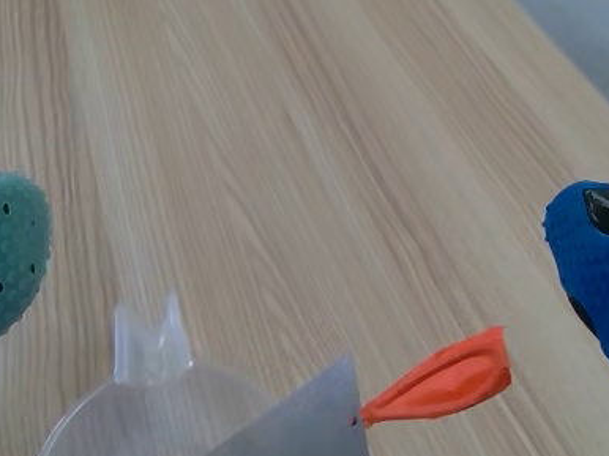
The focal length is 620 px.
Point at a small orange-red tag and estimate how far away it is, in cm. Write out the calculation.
Location: (442, 384)
Edge pixels: (426, 360), (449, 413)
Apparent size = √((449 - 426)² + (413 - 360)²) = 58 px
Real size ≈ 1.6 cm
Distance = focal length · real size / apparent size = 620 · 1.6 / 58 = 17.1 cm
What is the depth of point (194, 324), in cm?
34.7
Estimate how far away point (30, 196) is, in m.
0.10
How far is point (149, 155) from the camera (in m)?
0.42
